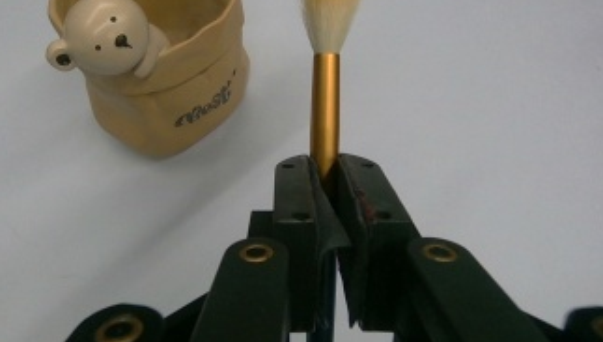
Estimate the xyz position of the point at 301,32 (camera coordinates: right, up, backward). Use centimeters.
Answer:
(0.0, 8.8, -25.8)

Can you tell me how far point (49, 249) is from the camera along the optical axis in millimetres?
195

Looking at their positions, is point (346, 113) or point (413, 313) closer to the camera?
point (413, 313)

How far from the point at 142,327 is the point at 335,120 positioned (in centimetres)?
7.5

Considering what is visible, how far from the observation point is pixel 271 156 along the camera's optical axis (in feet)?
0.738

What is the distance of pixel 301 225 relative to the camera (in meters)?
0.079

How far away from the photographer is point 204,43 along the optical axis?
16.2 cm

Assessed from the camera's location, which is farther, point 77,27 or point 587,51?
point 587,51

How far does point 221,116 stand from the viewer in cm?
21.4

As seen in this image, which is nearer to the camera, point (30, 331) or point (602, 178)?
point (30, 331)

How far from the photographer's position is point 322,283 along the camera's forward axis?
87 mm

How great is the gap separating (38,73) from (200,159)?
112 mm

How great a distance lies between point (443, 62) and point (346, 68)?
63mm

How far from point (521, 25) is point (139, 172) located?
26.3cm

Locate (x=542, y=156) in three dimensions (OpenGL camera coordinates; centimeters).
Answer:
(14.1, 0.9, -24.2)

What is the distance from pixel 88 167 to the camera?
8.36 inches

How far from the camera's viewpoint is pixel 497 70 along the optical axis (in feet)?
0.859

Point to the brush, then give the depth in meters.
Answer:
(322,103), 0.113 meters

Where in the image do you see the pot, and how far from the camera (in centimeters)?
(170, 86), 16.8 centimeters
